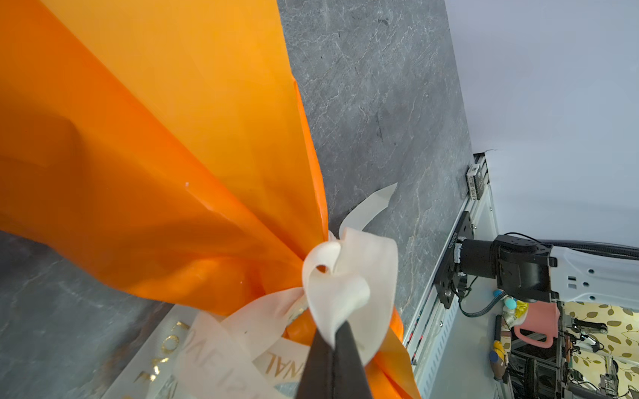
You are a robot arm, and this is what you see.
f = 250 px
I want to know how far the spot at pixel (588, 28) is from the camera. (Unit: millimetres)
428 mm
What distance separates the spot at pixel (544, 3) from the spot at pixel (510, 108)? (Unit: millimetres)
186 mm
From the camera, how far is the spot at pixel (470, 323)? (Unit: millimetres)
547 mm
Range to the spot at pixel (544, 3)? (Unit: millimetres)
435 mm
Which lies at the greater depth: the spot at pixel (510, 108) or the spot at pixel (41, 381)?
the spot at pixel (510, 108)
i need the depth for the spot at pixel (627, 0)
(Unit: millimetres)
389 mm
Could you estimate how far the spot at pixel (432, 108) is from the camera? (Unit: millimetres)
431 mm
